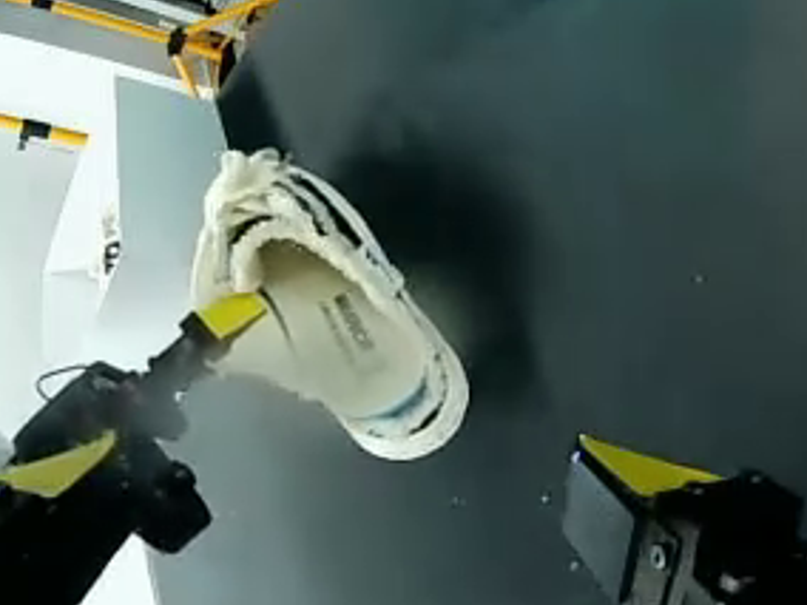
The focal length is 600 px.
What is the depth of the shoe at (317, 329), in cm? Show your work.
True span ≈ 19.8 cm
Opposite edges: (215, 181), (407, 459)
Span in the image = √((407 - 215)² + (459 - 181)²) = 338 px
Distance = focal length × true span / span in the image = 600 × 19.8 / 338 = 35.1 cm
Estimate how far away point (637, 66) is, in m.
0.28
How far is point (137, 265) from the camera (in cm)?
49.2
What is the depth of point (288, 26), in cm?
60.7
